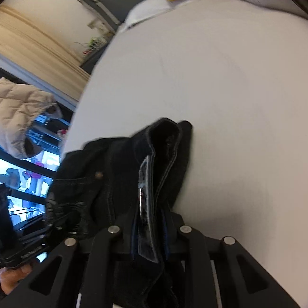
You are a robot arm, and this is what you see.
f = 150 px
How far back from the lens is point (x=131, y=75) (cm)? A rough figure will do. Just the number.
31
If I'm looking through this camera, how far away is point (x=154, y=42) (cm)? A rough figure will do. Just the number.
34
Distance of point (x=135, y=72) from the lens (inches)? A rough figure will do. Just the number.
12
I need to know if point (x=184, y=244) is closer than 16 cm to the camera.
Yes
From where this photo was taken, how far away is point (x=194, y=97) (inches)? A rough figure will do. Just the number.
7
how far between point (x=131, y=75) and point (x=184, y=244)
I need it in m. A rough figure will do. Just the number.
0.35
